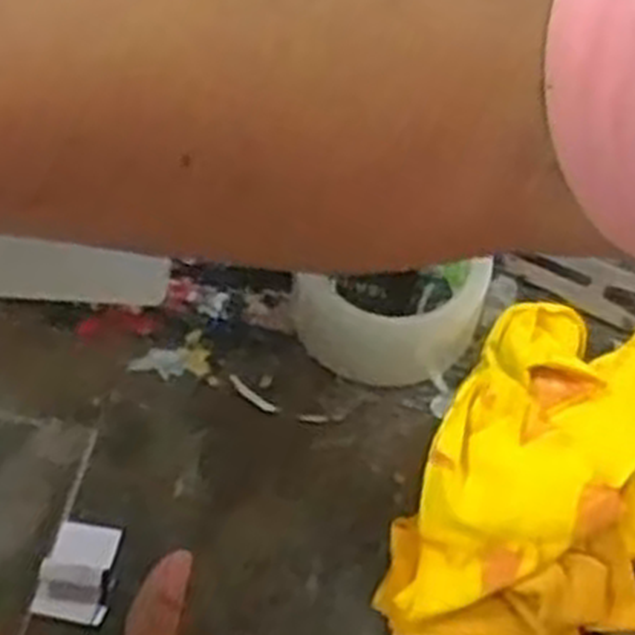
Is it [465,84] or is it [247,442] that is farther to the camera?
[247,442]

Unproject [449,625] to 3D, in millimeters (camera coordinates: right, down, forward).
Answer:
(56, 126, 470)

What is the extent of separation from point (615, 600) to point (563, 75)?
0.948ft

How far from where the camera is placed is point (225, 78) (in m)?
0.232

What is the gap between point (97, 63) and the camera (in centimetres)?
22.1

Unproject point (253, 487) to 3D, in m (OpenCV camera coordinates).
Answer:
(-0.029, 0.077, 0.517)

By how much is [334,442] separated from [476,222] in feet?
0.868

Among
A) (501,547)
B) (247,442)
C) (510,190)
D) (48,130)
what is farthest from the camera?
(247,442)

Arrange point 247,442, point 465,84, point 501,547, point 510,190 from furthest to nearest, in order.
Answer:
point 247,442 → point 501,547 → point 510,190 → point 465,84

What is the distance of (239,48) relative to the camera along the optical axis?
0.762 ft

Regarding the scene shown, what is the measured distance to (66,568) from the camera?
0.481m

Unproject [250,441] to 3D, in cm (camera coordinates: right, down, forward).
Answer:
(-3.1, 5.7, 53.0)

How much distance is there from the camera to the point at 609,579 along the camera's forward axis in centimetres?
47.5

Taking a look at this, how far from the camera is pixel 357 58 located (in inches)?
9.50

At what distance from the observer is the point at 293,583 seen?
489mm

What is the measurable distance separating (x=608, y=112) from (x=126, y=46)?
0.117m

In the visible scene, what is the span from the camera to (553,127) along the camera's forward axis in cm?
26.4

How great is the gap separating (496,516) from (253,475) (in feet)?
0.390

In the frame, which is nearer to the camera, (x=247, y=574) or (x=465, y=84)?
(x=465, y=84)

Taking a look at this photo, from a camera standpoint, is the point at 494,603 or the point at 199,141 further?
the point at 494,603

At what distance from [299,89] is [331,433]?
0.312 m

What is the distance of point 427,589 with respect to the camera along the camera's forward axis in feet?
1.553

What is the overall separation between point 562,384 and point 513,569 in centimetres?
9.3
